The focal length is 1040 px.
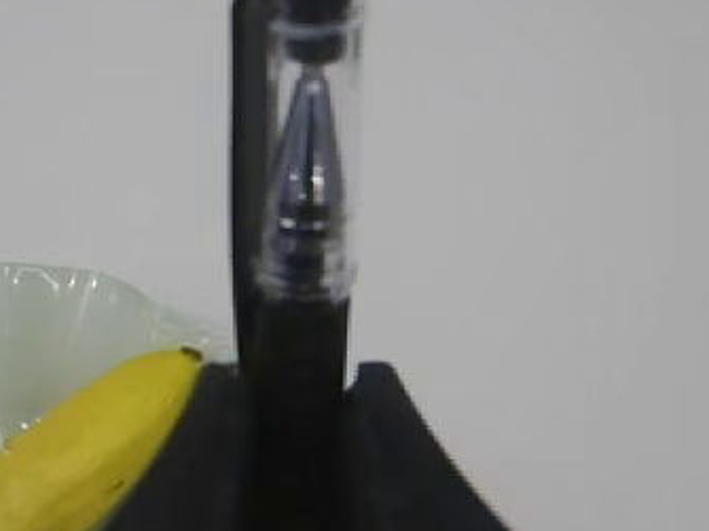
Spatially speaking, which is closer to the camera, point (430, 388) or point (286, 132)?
point (286, 132)

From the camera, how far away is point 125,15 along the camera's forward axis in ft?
2.24

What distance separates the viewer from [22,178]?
55.1cm

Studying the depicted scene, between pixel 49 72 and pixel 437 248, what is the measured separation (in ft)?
0.95

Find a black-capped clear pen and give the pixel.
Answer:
(301, 235)

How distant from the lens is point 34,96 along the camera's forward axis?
612 millimetres

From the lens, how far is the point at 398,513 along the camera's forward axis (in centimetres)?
8.7

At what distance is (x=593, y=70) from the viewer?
600 mm

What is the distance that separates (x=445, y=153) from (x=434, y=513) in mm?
470

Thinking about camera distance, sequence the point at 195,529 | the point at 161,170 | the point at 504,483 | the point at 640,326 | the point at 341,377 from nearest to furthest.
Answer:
1. the point at 195,529
2. the point at 341,377
3. the point at 504,483
4. the point at 640,326
5. the point at 161,170

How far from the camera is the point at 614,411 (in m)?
0.42

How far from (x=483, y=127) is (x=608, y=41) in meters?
0.12

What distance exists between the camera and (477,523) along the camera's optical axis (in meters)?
0.09

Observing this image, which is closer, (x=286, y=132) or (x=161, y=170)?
(x=286, y=132)

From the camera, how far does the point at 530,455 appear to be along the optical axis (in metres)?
0.41

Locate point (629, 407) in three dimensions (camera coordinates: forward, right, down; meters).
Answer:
(0.419, 0.107, 0.055)

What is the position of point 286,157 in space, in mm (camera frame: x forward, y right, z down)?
(103, -7, -11)

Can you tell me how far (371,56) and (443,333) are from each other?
0.770ft
